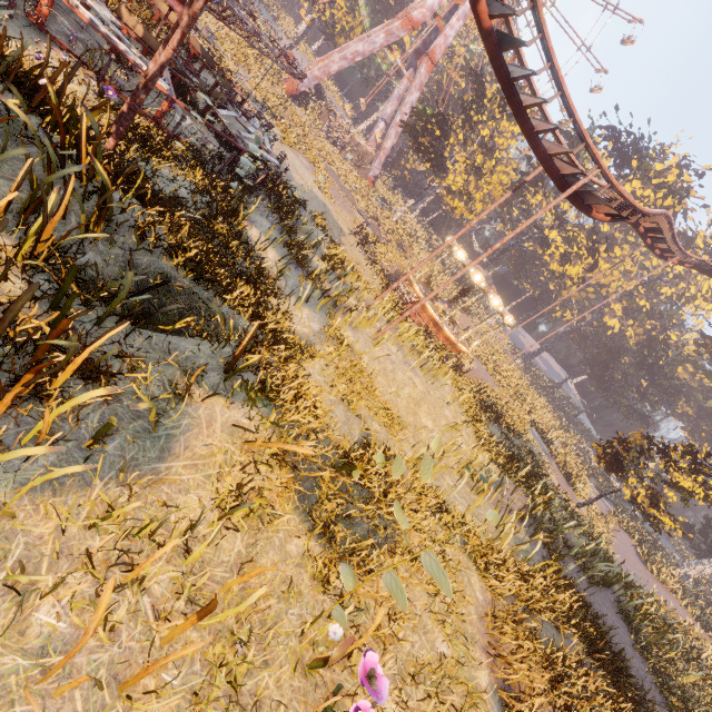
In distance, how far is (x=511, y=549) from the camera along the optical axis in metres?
9.34

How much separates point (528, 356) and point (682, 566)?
136ft

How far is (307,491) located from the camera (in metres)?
5.52

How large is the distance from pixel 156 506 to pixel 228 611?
4.28ft

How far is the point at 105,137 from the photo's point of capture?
841 cm

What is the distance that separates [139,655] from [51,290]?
158 inches

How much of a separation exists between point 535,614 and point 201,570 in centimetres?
814

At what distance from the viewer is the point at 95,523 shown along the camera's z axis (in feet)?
10.2

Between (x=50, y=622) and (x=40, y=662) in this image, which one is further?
(x=50, y=622)

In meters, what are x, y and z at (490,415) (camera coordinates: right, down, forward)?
(8.09, 3.59, 21.48)

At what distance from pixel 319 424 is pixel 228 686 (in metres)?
3.66

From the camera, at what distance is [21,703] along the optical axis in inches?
92.2

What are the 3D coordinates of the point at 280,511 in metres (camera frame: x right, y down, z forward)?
(-1.00, 2.07, 4.75)

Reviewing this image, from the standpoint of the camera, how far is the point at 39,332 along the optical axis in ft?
12.4

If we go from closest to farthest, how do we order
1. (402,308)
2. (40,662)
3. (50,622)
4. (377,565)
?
(40,662) < (50,622) < (377,565) < (402,308)

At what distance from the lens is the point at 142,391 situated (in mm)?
4266

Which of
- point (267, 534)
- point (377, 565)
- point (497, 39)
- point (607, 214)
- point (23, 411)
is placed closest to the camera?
point (23, 411)

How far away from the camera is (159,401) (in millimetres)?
4406

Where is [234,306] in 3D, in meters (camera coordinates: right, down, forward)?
(-2.34, -0.95, 6.84)

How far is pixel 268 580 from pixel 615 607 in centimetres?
1484

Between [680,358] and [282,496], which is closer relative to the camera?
[282,496]

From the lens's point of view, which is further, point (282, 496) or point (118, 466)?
point (282, 496)

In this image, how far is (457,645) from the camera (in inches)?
220
